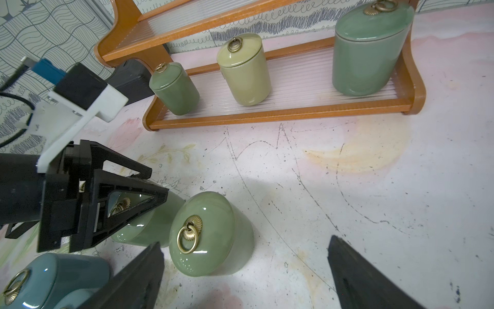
My fingers reach the green canister near (373, 28) once I move 15 centimetres to the right, 12 centimetres up and 17 centimetres forward.
My fingers reach the yellow-green canister near (240, 58) once I move 1 centimetre to the left, 9 centimetres up and 23 centimetres forward.
The gap from the gripper tips to the glossy olive-green cylindrical canister near (211, 234) is around 8 centimetres.
